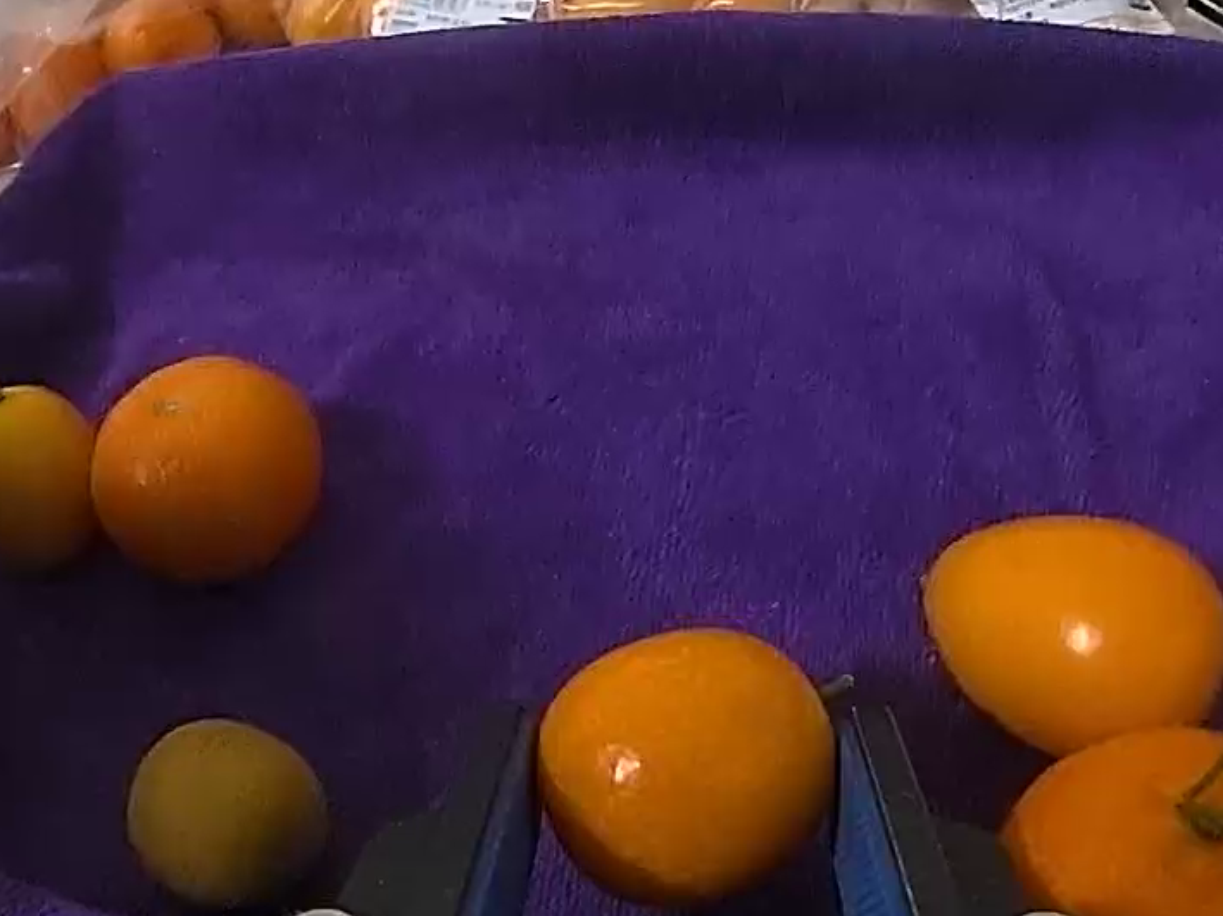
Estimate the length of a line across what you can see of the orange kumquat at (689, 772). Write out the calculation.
Physical size ≈ 2.9 cm
Endpoints: (651, 636), (725, 897)
Size in pixels = sqrt((725 - 651)^2 + (897 - 636)^2) = 271 px
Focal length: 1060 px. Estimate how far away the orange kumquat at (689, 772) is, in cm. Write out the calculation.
Distance = focal length * physical size / size in pixels = 1060 * 2.9 / 271 = 11.3 cm
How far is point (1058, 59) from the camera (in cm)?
20.8
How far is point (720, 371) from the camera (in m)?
0.193
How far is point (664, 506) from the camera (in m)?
0.173
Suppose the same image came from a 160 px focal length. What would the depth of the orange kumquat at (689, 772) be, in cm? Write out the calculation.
Distance = focal length * physical size / size in pixels = 160 * 2.9 / 271 = 1.7 cm
